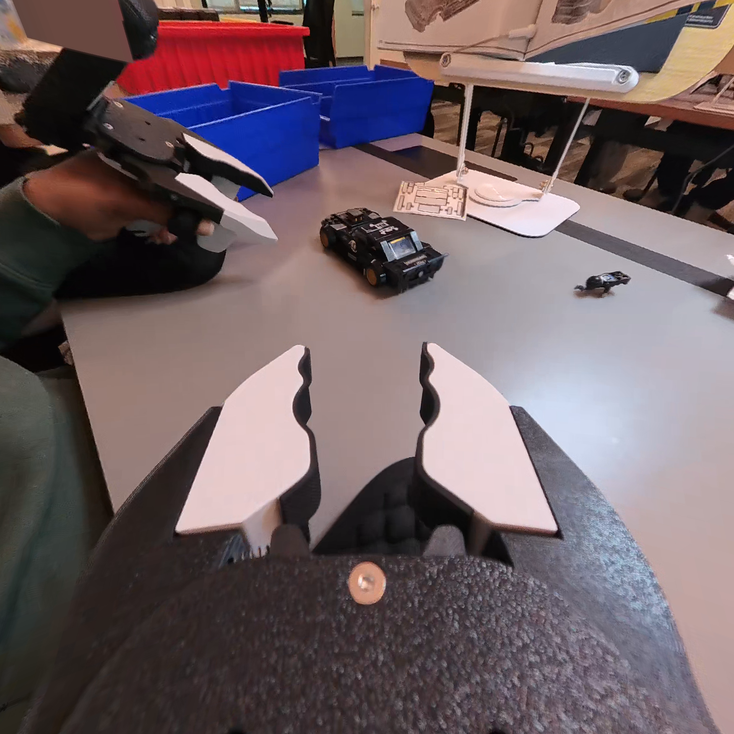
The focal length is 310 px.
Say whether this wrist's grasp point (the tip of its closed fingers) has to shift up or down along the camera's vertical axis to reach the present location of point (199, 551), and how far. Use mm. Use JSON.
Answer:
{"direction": "down", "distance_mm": 43}

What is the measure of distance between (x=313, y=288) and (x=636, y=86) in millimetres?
396

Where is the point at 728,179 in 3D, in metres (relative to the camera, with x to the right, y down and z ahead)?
(1.752, -0.911, 1.493)

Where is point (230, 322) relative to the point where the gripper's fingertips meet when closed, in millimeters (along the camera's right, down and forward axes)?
(-131, -35, 151)

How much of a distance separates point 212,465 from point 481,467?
0.064 meters

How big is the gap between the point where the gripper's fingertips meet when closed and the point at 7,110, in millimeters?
890

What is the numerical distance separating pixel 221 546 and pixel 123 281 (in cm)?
35.2

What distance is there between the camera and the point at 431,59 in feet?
1.284

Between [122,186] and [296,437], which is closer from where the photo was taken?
[296,437]

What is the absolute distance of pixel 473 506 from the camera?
0.065 m

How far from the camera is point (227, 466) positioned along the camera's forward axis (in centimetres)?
7.4

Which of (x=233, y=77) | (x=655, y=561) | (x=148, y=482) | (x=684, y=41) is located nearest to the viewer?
(x=148, y=482)

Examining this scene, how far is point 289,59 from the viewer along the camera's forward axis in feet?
2.402

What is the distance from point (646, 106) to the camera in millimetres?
1156

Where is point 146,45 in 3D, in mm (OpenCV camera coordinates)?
(-142, -208, 199)

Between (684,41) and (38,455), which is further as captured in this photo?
(684,41)

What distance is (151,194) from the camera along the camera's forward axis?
259 millimetres

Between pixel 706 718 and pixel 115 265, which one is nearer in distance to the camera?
pixel 706 718

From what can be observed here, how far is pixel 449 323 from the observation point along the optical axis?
300mm

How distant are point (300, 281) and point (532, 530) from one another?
326 millimetres

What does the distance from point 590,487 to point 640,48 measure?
46.9cm

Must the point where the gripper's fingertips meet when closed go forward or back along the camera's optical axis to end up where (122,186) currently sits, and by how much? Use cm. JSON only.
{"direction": "forward", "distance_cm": 10.9}

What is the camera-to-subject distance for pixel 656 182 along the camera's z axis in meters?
2.390

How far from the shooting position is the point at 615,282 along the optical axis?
0.323 m

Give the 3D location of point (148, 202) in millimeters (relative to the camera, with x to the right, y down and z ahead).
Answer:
(-185, -139, 261)

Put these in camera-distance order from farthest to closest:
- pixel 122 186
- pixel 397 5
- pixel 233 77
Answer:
pixel 233 77
pixel 397 5
pixel 122 186

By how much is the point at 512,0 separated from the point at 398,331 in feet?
1.225
